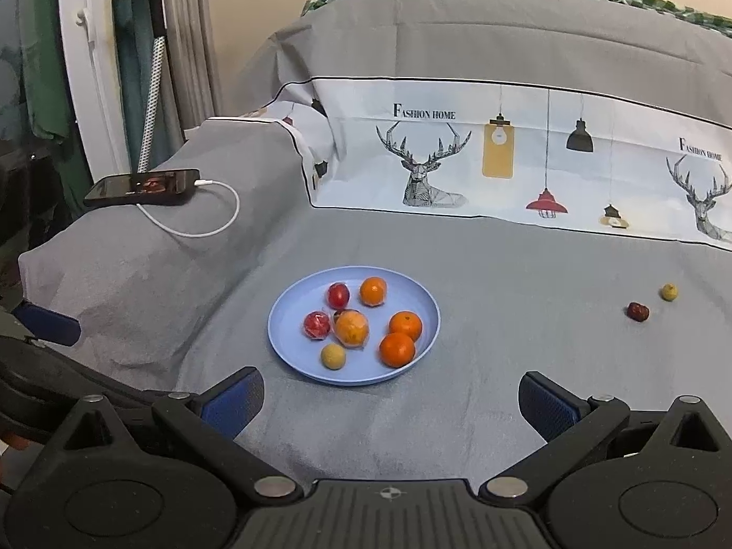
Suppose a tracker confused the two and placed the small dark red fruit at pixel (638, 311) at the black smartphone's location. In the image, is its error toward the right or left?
left
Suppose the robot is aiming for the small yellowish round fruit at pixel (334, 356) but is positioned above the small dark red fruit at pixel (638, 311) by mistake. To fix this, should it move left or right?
left
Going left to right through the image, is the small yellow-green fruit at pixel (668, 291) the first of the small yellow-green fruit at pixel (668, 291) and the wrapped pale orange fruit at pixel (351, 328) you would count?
no
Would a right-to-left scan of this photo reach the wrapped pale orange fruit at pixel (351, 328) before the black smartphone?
yes
